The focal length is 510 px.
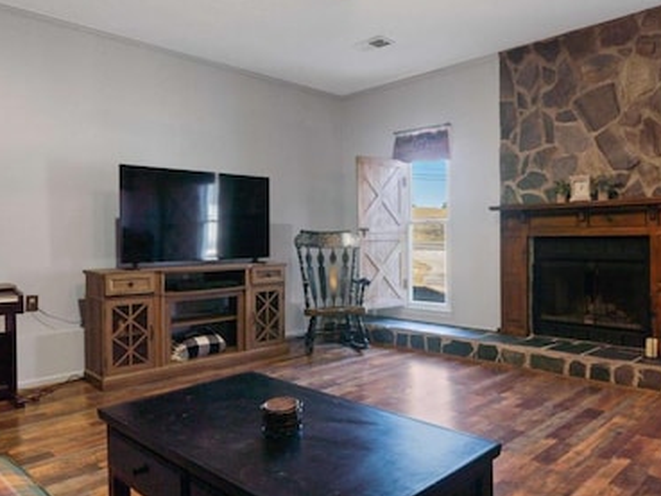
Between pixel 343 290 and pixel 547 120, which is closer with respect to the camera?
pixel 547 120

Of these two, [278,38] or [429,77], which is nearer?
[278,38]

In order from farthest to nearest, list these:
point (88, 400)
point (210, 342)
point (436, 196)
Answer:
point (436, 196)
point (210, 342)
point (88, 400)

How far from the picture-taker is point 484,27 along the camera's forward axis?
3.98 metres

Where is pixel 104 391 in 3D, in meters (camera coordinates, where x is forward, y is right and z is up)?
(4.04, -1.56, -1.03)

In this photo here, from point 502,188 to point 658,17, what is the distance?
6.02 feet

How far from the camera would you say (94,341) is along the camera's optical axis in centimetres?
425

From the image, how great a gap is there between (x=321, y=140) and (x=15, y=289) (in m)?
3.26

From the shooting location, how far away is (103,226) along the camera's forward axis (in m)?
4.58

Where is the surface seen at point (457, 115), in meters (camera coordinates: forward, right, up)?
(4.95, 1.29, 1.33)

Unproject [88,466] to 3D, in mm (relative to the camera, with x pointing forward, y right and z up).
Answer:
(2701, -1115, -1043)

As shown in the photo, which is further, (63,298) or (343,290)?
(343,290)

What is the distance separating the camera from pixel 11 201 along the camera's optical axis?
13.8ft

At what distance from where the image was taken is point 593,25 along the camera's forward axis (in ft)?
12.5

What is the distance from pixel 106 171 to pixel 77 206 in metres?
0.36

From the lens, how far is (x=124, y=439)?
186 centimetres

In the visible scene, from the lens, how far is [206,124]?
16.8 ft

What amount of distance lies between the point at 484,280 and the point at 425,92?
207cm

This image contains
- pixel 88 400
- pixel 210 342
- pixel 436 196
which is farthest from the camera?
pixel 436 196

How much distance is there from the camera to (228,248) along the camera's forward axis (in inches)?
189

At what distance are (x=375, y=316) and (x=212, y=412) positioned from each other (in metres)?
4.03

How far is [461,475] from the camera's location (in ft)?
4.27

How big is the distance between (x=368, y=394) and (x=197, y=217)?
2145 mm
